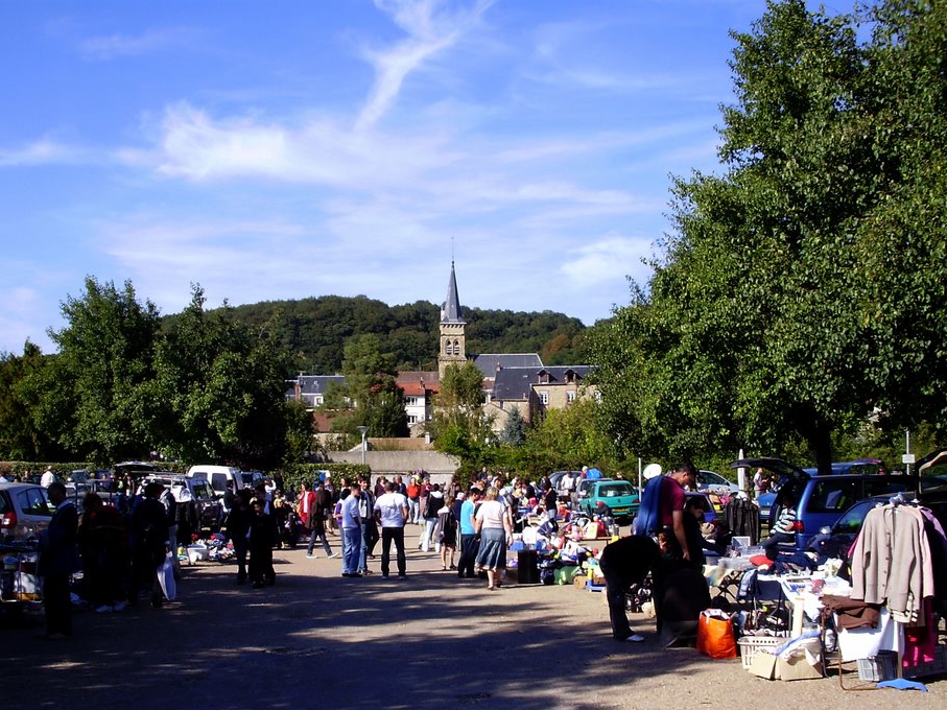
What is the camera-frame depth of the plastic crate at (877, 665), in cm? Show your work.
Edges: (857, 673), (897, 663)
True size across the line of sight ~ 37.0 cm
Apparent size = sqrt((897 - 857)**2 + (673 - 663)**2) = 41 px
Focal length ~ 1040 px
Distance from the camera = focal length * true size / apparent size = 1040 * 37.0 / 41 = 938.5 cm
